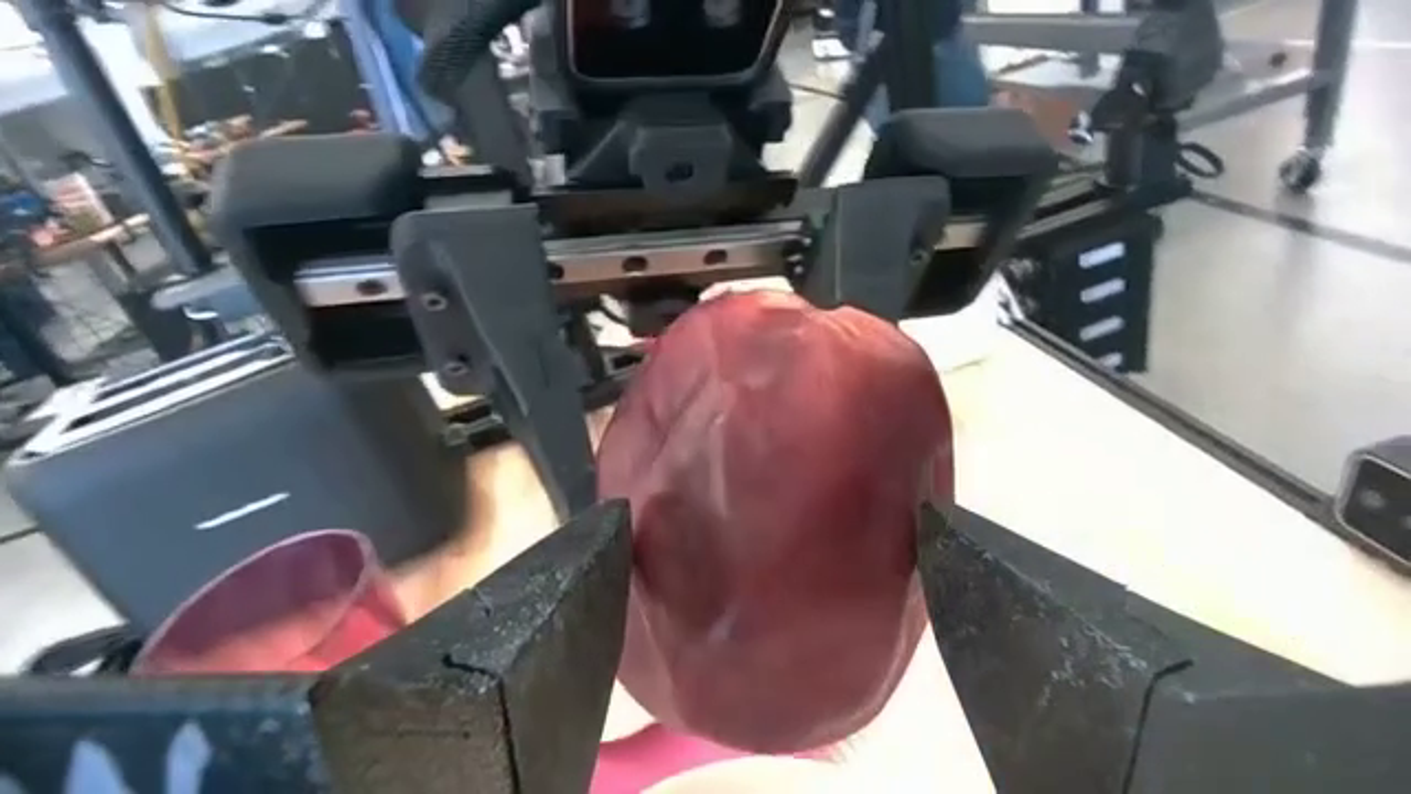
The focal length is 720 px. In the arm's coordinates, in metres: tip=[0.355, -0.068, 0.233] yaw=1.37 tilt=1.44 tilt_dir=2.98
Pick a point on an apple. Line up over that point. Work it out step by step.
Apple: at (772, 508)
Spot straight below the gripper: (778, 528)
Error right in the picture: about 0.001 m
Error up in the picture: about -0.003 m
Picture right, in the arm's axes = (cos(yaw), sin(yaw)) = (cos(1.37), sin(1.37)) = (0.199, 0.980)
Picture up, in the arm's axes = (-sin(yaw), cos(yaw)) = (-0.980, 0.199)
Move = error right * picture right + error up * picture up = 0.001 * (0.199, 0.980) + (-0.003) * (-0.980, 0.199) = (0.003, 0.000) m
Goal = tip + move = (0.355, -0.068) + (0.003, 0.000) = (0.358, -0.068) m
Distance to move = sqrt(0.003^2 + 0.000^2) = 0.003 m
Already lined up (within 0.02 m)? 0.003 < 0.02, so yes
